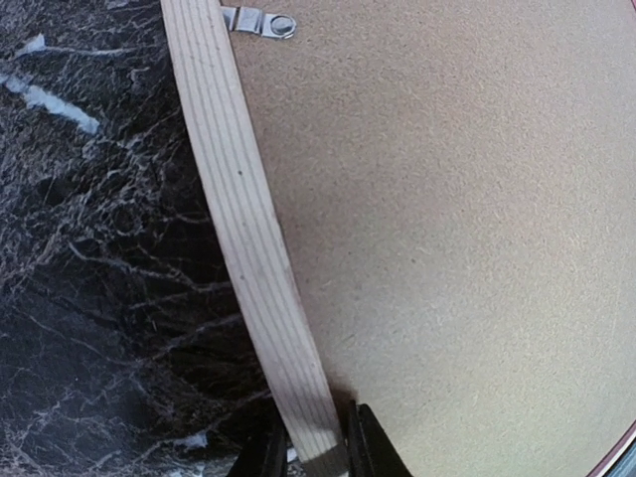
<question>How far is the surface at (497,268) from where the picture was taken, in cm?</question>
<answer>10.7 cm</answer>
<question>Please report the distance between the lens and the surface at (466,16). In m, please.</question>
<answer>0.098 m</answer>
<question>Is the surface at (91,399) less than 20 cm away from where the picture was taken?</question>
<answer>yes</answer>
